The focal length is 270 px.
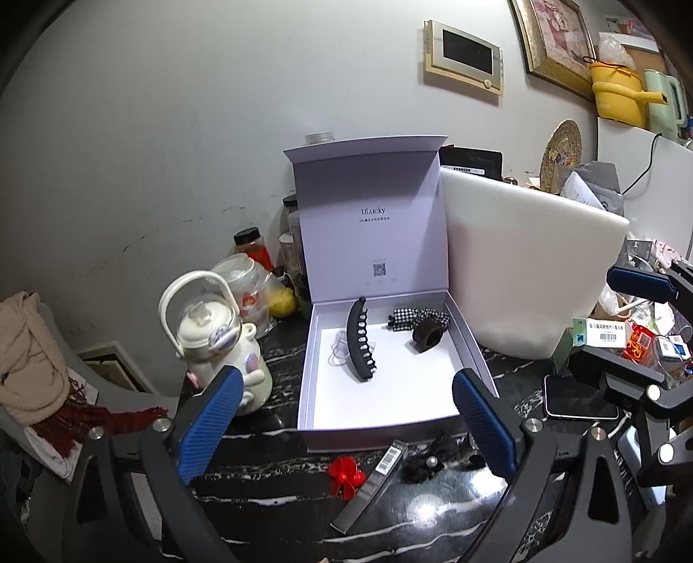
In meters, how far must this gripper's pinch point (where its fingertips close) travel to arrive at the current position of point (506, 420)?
0.08

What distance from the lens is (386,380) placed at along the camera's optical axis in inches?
13.88

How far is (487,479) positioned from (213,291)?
39.3 centimetres

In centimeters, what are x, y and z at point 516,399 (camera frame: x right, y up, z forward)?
(23.2, -14.5, 28.6)

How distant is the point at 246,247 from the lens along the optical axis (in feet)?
1.74

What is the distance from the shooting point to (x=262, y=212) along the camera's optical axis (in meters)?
0.55

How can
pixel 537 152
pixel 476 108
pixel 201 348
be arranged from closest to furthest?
1. pixel 201 348
2. pixel 476 108
3. pixel 537 152

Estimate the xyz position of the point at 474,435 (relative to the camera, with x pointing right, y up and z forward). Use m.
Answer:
(0.050, -0.055, 0.084)

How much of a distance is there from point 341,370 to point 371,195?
26.2cm

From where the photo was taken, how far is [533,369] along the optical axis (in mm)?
317

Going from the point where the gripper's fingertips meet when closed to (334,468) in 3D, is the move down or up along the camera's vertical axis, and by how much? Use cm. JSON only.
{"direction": "down", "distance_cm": 15.5}

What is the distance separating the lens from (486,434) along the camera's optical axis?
7.4cm

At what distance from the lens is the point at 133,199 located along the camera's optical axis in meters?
0.45

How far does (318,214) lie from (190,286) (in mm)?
428

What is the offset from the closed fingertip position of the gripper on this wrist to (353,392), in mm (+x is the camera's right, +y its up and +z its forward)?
(11, -100, 213)

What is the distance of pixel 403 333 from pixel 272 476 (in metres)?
0.29

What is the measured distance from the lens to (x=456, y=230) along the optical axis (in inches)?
14.31

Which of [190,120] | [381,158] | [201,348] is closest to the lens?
[201,348]

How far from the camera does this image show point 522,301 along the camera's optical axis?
31.0 cm

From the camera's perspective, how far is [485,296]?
35.0cm

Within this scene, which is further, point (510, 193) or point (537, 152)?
point (537, 152)

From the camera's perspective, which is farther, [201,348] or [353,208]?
[353,208]

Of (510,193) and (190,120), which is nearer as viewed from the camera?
(510,193)

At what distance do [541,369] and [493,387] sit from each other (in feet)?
0.47

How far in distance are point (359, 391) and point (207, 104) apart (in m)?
0.61

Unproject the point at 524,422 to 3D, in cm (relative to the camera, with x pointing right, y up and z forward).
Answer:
(5.9, -4.3, 6.6)

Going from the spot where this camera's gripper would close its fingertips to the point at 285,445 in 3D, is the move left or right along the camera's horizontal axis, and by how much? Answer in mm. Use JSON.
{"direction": "left", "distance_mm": 74}
